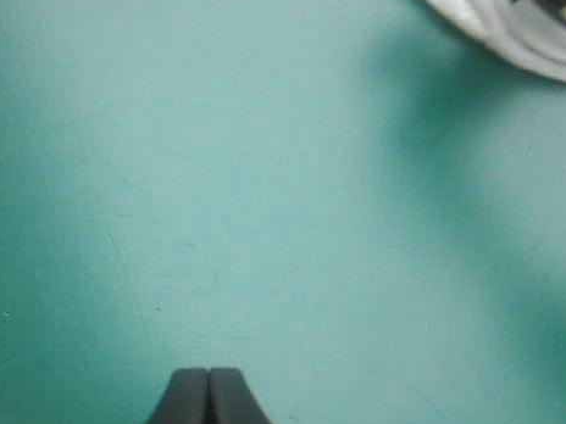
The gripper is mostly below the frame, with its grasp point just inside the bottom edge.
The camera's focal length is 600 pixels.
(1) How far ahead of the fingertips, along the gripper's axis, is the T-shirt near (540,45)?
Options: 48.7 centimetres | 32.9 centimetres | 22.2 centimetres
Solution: 32.9 centimetres
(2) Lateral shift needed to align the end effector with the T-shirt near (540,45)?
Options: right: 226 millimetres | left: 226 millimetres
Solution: right: 226 millimetres
